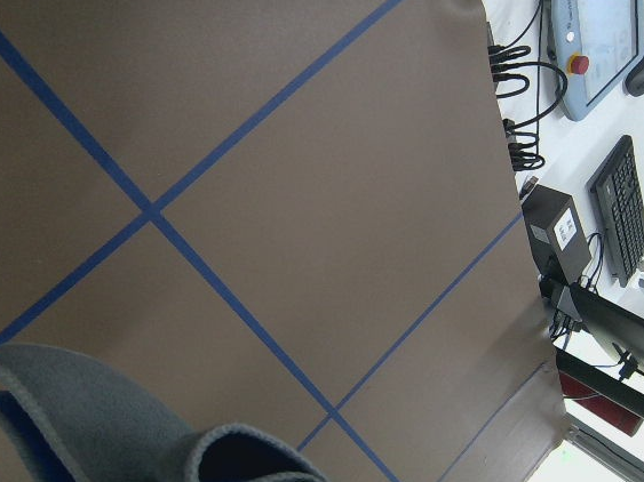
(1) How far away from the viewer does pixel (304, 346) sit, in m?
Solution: About 0.615 m.
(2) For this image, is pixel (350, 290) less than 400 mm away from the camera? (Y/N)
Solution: N.
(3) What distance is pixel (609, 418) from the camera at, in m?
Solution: About 1.226 m.
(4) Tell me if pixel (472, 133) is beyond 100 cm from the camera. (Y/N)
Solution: N.
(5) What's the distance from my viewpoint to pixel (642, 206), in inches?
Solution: About 50.0 in.
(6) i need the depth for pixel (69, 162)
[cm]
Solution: About 38.2 cm.
